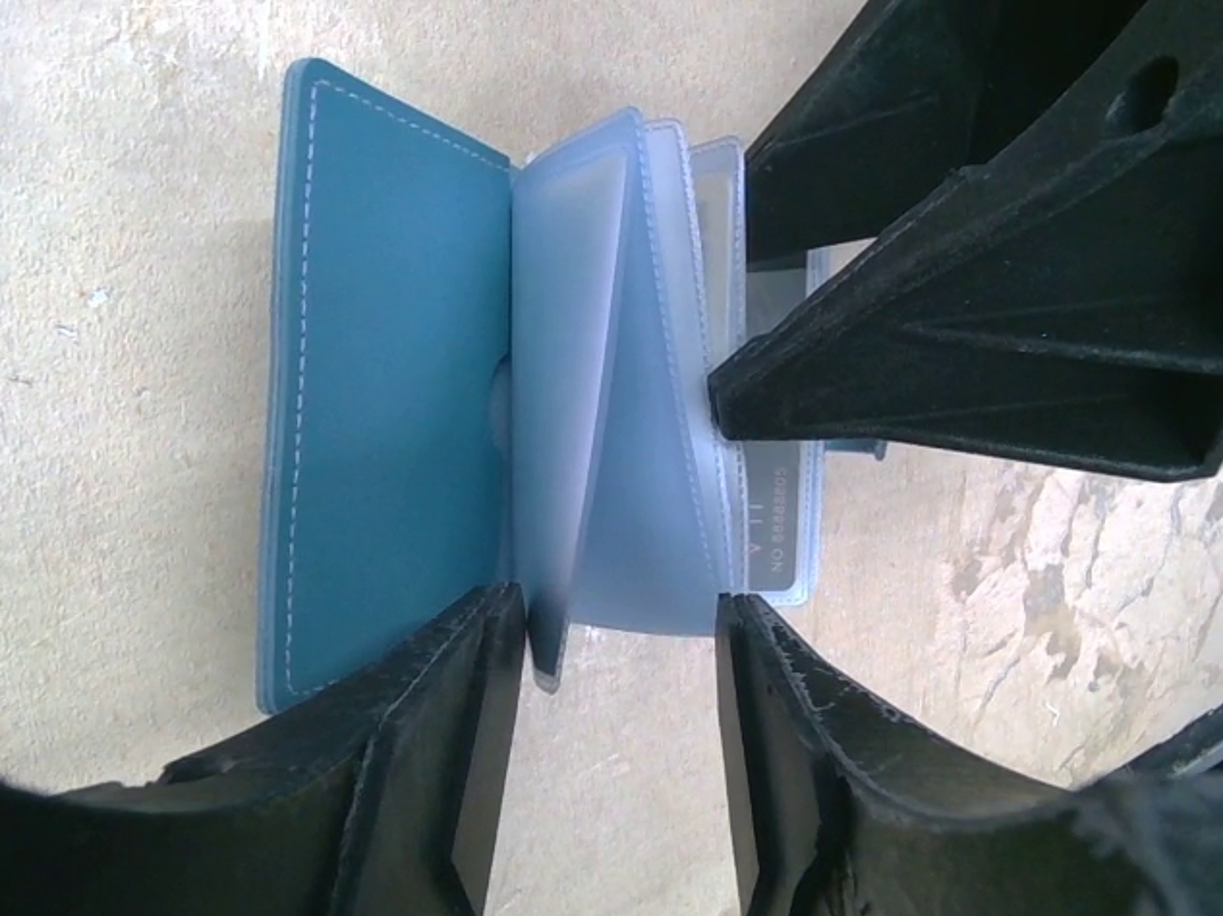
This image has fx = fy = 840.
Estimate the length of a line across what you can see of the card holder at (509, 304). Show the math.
True size ≈ 7.0 cm
Edges: (272, 384), (708, 405)
Size in pixels = sqrt((708 - 272)^2 + (405 - 384)^2) = 437 px
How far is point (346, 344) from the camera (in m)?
0.129
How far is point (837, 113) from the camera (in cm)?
16.2
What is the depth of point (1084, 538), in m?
0.317
